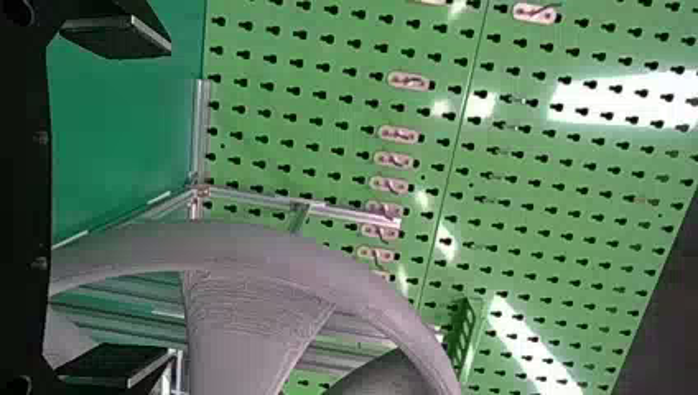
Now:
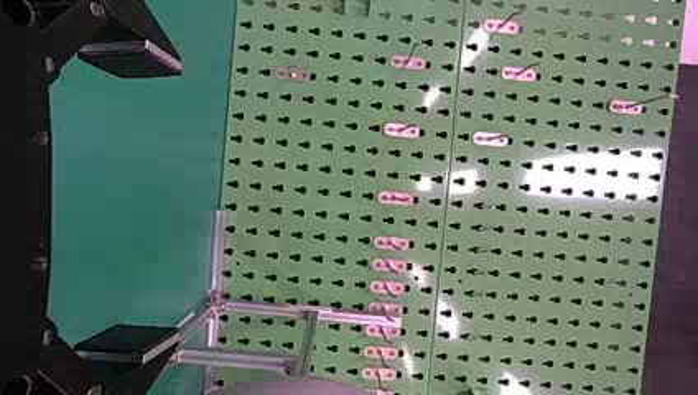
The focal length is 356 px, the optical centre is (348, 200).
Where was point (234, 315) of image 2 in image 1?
[219, 202]
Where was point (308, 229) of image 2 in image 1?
[303, 111]
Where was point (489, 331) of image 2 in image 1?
[495, 241]
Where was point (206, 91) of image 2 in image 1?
out of view
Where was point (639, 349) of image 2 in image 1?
[653, 273]
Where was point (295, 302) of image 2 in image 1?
[286, 193]
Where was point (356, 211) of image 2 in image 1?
[361, 94]
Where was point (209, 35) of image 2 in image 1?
out of view
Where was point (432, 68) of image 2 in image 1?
out of view
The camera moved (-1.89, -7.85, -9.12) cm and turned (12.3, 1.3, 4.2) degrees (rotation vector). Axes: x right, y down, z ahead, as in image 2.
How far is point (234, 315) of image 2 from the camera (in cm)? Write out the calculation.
Same point in image 1: (219, 202)
Lens distortion: small
Corrected for the turn = (219, 202) rotated by (-12.3, -1.3, -4.2) degrees = (209, 290)
Parallax in x = 209 - 234 = -25 px
Pixels from centre = 209 - 348 = -139 px
Depth = (focal length * move right - pixels from centre * move ahead) / parallax = (356 * (-1.89) - (-139) * (-9.12)) / (-25) = (-672.84 - 1267.68) / (-25) = -1940.52 / (-25) = 77.6 cm
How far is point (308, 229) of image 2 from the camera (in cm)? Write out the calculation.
Same point in image 1: (303, 111)
Lens distortion: small
Corrected for the turn = (303, 111) rotated by (-12.3, -1.3, -4.2) degrees = (293, 193)
Parallax in y = 193 - 229 = -36 px
Pixels from centre = 193 - 200 = -7 px
Depth = (focal length * move down - pixels from centre * move ahead) / parallax = (356 * (-7.85) - (-7) * (-9.12)) / (-36) = (-2794.6 - 63.84) / (-36) = -2858.44 / (-36) = 79.4 cm
